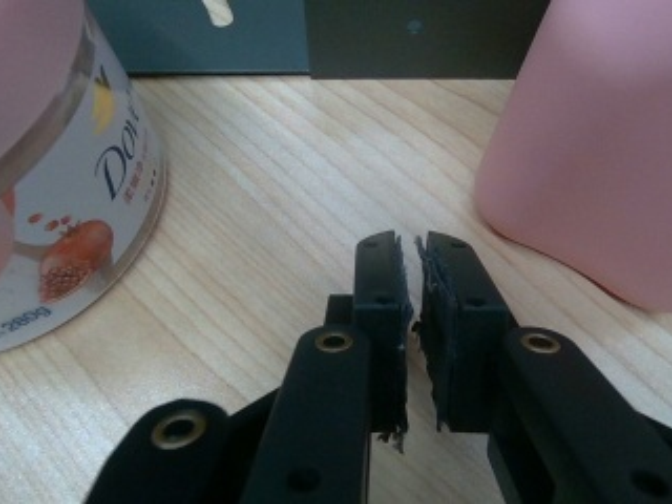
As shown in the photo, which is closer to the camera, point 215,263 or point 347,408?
point 347,408

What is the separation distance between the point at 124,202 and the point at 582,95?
10.0 cm

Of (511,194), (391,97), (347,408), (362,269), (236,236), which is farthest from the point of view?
(391,97)

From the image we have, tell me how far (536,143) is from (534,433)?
5.7 centimetres

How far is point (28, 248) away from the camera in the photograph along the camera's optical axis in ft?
0.30

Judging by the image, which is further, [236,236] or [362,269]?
[236,236]

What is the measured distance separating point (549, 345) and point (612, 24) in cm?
5.0

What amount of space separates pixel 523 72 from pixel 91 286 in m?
0.11

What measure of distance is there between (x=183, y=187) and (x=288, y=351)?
0.06 m

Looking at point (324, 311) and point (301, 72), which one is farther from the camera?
point (301, 72)

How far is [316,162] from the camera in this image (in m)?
0.14

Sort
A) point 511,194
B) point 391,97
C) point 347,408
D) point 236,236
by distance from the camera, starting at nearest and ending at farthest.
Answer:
point 347,408, point 511,194, point 236,236, point 391,97

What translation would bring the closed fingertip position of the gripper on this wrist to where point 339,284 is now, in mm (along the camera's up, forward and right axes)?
(-2, 11, -15)

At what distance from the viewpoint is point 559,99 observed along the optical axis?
7.8 centimetres

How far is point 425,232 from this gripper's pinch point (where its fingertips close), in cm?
2.3

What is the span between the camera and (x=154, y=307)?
121 millimetres

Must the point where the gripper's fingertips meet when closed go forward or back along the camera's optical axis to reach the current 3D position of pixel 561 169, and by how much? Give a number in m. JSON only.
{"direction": "back", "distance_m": 0.021}

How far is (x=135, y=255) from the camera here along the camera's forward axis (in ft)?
0.41

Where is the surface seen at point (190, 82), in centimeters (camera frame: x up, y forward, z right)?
(5.6, 15.4, -4.8)

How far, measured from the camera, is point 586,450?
0.160 feet

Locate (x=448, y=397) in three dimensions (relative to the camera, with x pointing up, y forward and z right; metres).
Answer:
(-0.025, 0.078, 0.019)

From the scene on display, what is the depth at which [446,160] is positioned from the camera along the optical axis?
13.9cm

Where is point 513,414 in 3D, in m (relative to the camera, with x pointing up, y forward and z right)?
(-0.025, 0.068, 0.027)

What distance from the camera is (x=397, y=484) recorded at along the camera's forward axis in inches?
4.01

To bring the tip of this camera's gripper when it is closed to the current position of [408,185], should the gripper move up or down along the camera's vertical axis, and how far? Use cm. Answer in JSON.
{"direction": "up", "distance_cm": 2.6}

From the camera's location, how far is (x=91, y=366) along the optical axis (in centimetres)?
11.5
